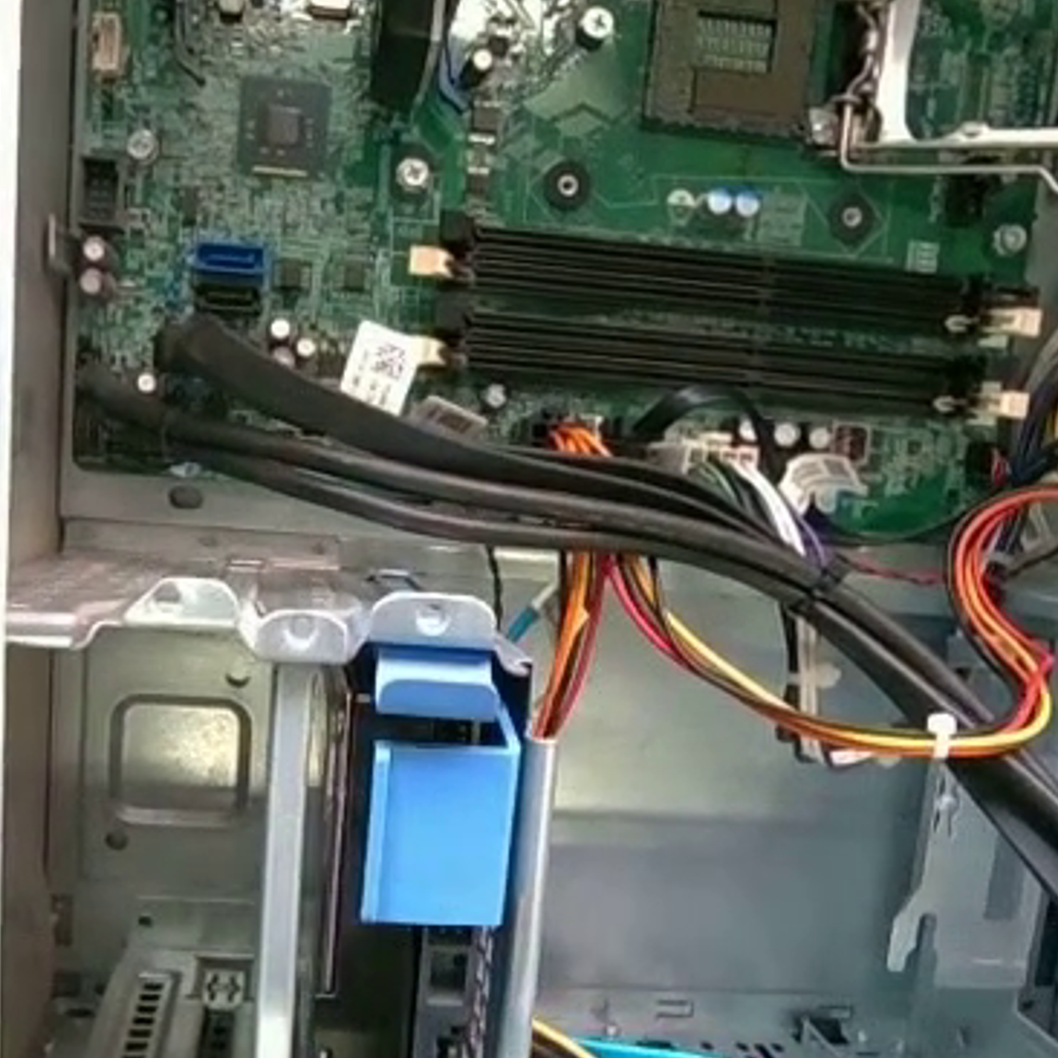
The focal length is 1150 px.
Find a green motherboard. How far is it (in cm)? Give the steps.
Pixel: (608, 105)
Endpoints: (80, 77), (1018, 280)
Apparent size = sqrt((1018 - 80)^2 + (280 - 77)^2) = 960 px
Actual size: about 24.3 cm
Depth = focal length * actual size / apparent size = 1150 * 24.3 / 960 = 29.1 cm
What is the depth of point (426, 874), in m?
0.164
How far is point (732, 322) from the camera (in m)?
0.290
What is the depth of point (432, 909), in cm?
16.5
